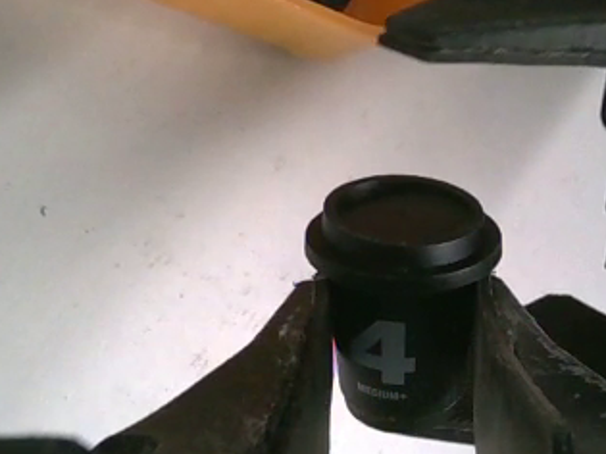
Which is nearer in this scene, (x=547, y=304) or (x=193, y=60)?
(x=547, y=304)

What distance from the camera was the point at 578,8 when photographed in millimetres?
120

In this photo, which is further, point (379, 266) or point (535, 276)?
point (535, 276)

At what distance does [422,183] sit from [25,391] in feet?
0.689

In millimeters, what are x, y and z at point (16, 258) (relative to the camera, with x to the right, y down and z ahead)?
(-111, 12, 303)

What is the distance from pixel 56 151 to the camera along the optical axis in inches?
12.45

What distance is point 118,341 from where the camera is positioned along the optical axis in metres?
0.315

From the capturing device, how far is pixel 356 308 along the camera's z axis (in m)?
0.133

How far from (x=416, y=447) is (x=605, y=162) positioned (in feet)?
0.713

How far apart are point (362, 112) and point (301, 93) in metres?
0.035

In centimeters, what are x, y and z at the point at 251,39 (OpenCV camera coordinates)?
(-2.5, -9.1, 36.2)

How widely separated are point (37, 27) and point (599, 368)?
0.858ft

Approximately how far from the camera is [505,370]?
0.337 feet

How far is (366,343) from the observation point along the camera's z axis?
13.5 cm

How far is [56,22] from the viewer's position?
0.323m

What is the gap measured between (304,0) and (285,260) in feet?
0.389

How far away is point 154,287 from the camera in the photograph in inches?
12.79

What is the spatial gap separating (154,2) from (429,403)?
259 mm

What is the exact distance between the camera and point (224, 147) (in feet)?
1.141

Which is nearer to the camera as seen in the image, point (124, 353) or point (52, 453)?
point (52, 453)

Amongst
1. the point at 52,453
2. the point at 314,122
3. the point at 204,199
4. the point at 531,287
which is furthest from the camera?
the point at 531,287

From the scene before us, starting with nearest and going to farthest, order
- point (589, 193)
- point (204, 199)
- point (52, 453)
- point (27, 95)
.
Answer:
point (52, 453) < point (27, 95) < point (204, 199) < point (589, 193)

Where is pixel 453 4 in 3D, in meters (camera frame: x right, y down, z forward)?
(0.026, -0.039, 0.128)
